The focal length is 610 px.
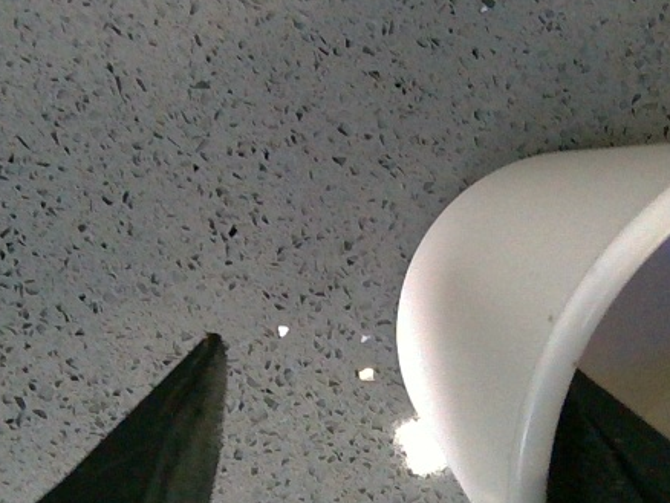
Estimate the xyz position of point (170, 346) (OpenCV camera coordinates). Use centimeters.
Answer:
(-4.0, 2.3, 14.8)

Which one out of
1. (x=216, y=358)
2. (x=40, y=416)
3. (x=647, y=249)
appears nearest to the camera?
(x=647, y=249)

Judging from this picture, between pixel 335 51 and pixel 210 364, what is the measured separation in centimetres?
8.7

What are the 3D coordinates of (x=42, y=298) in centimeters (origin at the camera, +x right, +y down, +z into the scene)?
(-6.9, 1.1, 14.2)

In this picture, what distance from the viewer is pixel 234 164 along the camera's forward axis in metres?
0.145

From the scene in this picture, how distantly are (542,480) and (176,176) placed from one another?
10.3cm

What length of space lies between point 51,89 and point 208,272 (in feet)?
0.184

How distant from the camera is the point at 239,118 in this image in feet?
0.472

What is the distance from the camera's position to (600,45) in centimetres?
15.6

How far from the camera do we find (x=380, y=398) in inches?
6.21

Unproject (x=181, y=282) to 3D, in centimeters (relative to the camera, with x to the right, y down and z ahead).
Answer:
(-3.7, 0.7, 14.7)

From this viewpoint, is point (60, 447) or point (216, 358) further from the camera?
point (60, 447)

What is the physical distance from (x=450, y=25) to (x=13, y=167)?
4.33 inches

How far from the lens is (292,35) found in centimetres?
14.4

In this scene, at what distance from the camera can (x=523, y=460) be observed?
0.075 meters

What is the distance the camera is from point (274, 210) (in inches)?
5.82

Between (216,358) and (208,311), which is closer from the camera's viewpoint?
(216,358)

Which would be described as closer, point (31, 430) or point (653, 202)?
point (653, 202)

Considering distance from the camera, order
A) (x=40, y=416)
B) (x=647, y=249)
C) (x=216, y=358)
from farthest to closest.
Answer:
1. (x=40, y=416)
2. (x=216, y=358)
3. (x=647, y=249)

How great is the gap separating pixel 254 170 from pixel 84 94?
0.043 m

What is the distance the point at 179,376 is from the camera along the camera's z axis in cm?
8.6

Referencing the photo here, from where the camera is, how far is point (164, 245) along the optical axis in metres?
0.145

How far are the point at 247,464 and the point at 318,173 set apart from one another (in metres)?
0.075
